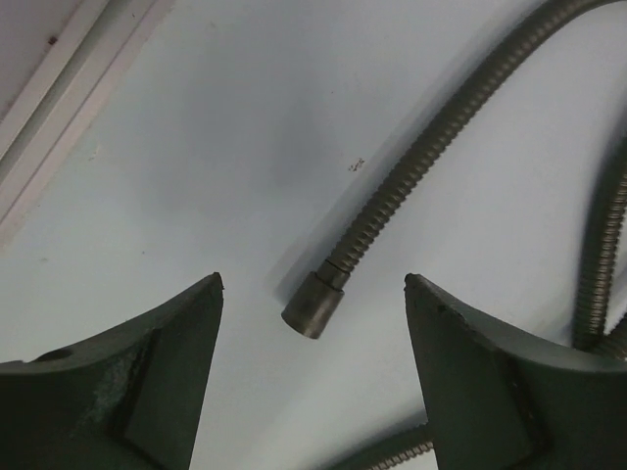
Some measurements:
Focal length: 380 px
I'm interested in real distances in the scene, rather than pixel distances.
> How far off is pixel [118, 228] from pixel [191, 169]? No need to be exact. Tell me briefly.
4 centimetres
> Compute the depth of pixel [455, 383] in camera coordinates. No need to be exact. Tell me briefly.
Roughly 10 centimetres from the viewpoint.
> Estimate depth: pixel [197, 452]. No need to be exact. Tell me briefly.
The camera is 21 centimetres from pixel [197, 452].
